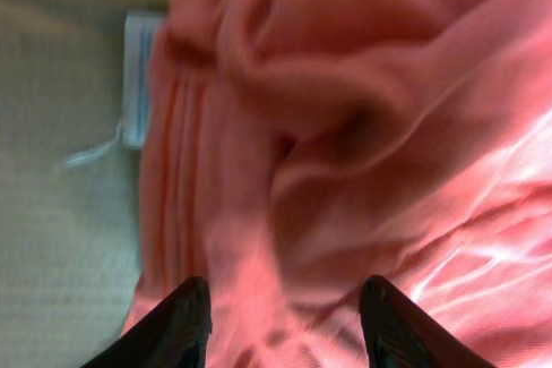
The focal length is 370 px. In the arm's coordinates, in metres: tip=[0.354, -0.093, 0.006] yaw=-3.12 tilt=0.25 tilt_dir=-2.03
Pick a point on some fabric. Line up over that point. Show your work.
Fabric: at (398, 135)
Where the gripper would land: (278, 269)
Error right in the image ≈ 0.032 m
Error up in the image ≈ 0.040 m
Image right, in the arm's axes = (cos(yaw), sin(yaw)) = (cos(-3.12), sin(-3.12)) = (-1.000, -0.022)
Image up, in the arm's axes = (-sin(yaw), cos(yaw)) = (0.022, -1.000)
Move = error right * image right + error up * image up = 0.032 * (-1.000, -0.022) + 0.040 * (0.022, -1.000) = (-0.031, -0.041) m
Goal = tip + move = (0.354, -0.093) + (-0.031, -0.041) = (0.323, -0.134) m
Length of the move = sqrt((-0.031)^2 + (-0.041)^2) = 0.051 m
Lined up before the move (within 0.02 m)? 0.051 >= 0.02, so no
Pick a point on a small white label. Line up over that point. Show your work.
Small white label: at (144, 22)
Where the gripper would land: (278, 269)
Error right in the image ≈ -0.034 m
Error up in the image ≈ 0.068 m
Image right, in the arm's axes = (cos(yaw), sin(yaw)) = (cos(-3.12), sin(-3.12)) = (-1.000, -0.022)
Image up, in the arm's axes = (-sin(yaw), cos(yaw)) = (0.022, -1.000)
Move = error right * image right + error up * image up = -0.034 * (-1.000, -0.022) + 0.068 * (0.022, -1.000) = (0.035, -0.067) m
Goal = tip + move = (0.354, -0.093) + (0.035, -0.067) = (0.389, -0.160) m
Length of the move = sqrt(0.035^2 + (-0.067)^2) = 0.076 m
Lined up before the move (within 0.02 m)? 0.076 >= 0.02, so no
